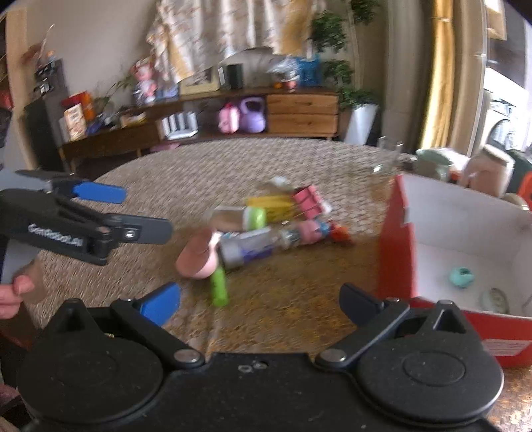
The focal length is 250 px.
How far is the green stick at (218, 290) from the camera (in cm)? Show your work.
True span ≈ 4.7 cm
Edges: (216, 267), (221, 307)
Span in the image = √((221 - 216)² + (307 - 267)²) = 40 px
Depth = focal length · true span / span in the image = 250 · 4.7 / 40 = 29.4 cm
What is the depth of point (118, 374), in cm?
4.3
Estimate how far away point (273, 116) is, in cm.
160.8
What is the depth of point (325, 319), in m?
0.251
